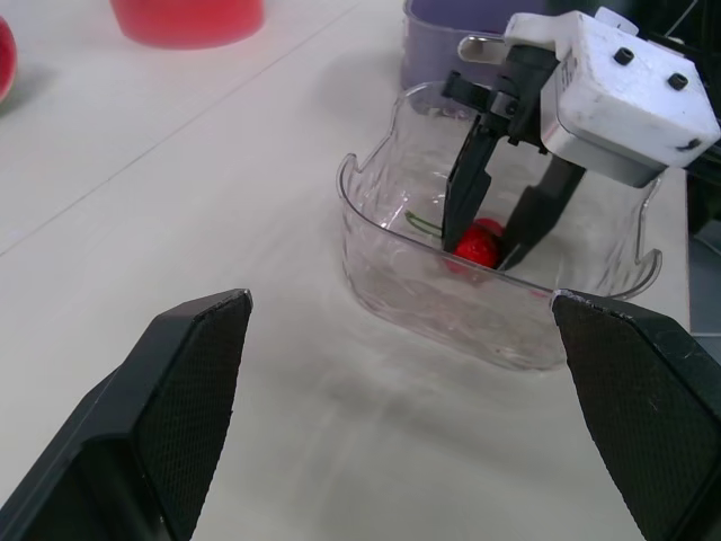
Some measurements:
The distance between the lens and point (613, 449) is 7.7 centimetres.
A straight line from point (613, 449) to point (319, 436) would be 14.5 centimetres long.
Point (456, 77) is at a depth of 20.4 centimetres.
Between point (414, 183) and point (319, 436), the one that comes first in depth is point (319, 436).
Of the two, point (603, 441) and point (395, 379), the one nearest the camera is point (603, 441).
